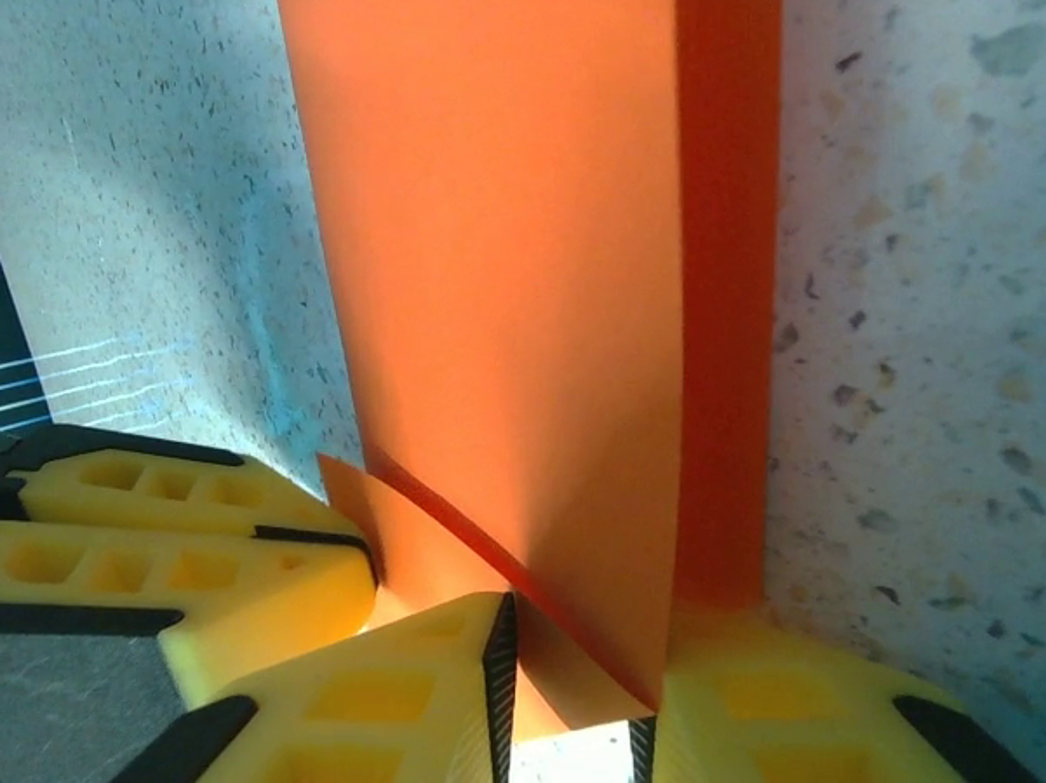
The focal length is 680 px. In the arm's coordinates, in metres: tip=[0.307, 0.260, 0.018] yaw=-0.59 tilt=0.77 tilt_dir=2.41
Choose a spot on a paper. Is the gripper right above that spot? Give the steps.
Paper: pixel (507, 228)
Where the gripper would land: (569, 625)
Error right in the image ≈ -0.014 m
Error up in the image ≈ 0.052 m
Image right, in the arm's axes = (cos(yaw), sin(yaw)) = (cos(-0.59), sin(-0.59)) = (0.831, -0.556)
Image up, in the arm's axes = (-sin(yaw), cos(yaw)) = (0.556, 0.831)
Move = error right × image right + error up × image up = -0.014 × (0.831, -0.556) + 0.052 × (0.556, 0.831) = (0.017, 0.051) m
Target = tip + move = (0.307, 0.260) + (0.017, 0.051) = (0.324, 0.311) m
Distance to move = √(0.017² + 0.051²) = 0.054 m
Lined up (within 0.02 m)? 0.054 ≥ 0.02, so no
